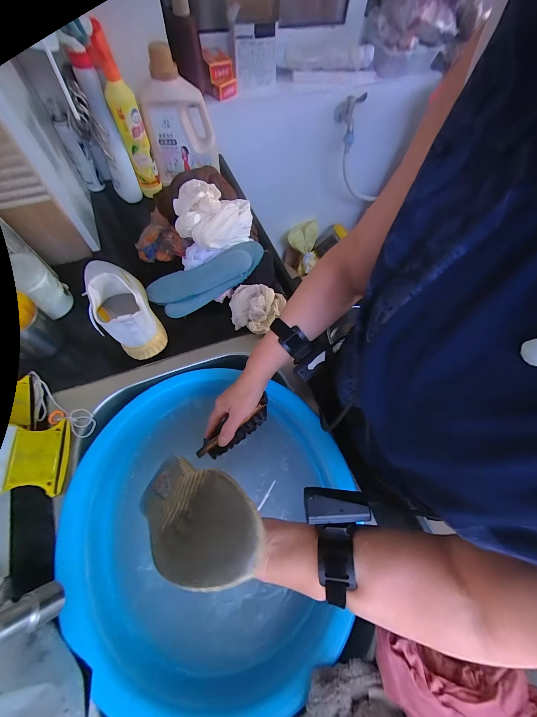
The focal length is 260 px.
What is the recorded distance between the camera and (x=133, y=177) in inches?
25.54

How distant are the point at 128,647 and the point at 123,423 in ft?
1.00

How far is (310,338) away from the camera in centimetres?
41.0

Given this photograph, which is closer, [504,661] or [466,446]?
[466,446]

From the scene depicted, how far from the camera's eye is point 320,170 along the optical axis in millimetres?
1071

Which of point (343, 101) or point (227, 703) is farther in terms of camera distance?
point (343, 101)

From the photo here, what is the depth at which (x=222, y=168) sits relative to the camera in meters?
0.78

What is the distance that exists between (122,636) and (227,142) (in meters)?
1.29

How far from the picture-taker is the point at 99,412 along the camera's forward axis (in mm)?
465

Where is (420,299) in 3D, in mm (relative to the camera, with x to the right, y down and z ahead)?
(110, -43, 188)

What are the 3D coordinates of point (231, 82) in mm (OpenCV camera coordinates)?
(-96, -698, 661)

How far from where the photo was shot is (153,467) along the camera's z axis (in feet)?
1.62

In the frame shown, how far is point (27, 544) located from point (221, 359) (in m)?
0.39

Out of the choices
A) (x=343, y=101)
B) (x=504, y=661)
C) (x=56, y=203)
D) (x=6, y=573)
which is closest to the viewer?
(x=504, y=661)

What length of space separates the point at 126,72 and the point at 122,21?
0.651 ft

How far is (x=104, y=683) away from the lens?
315 millimetres

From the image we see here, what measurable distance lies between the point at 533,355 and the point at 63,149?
0.90 meters

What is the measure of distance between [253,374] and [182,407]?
207mm

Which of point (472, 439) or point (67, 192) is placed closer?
point (472, 439)

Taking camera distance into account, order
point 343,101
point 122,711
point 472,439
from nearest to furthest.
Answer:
1. point 472,439
2. point 122,711
3. point 343,101

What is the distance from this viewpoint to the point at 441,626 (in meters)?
0.22

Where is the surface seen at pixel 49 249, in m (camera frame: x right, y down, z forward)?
(-0.467, -0.230, 0.554)

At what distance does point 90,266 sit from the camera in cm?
53.0
